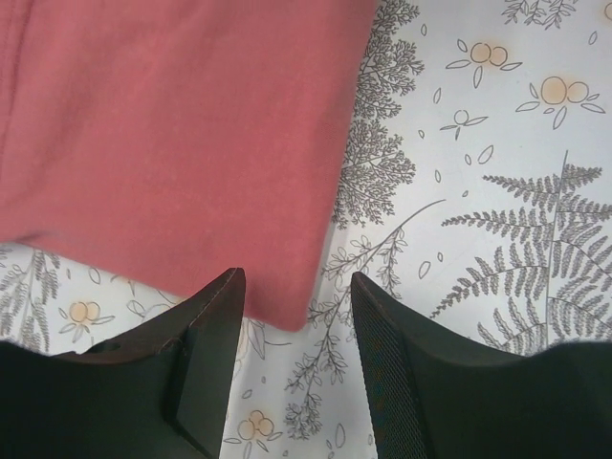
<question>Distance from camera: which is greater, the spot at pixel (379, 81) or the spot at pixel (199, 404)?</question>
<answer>the spot at pixel (379, 81)</answer>
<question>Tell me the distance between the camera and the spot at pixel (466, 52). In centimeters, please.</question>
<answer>approximately 17.4 cm</answer>
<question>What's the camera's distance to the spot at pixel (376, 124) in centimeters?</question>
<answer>approximately 17.8 cm</answer>
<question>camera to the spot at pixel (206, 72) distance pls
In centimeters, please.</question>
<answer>approximately 18.2 cm</answer>
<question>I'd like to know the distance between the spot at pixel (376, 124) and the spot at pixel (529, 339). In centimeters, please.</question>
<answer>approximately 11.9 cm</answer>
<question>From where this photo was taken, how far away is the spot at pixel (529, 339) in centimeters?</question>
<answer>approximately 16.5 cm</answer>
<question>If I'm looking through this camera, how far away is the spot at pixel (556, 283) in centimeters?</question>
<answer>approximately 16.4 cm</answer>
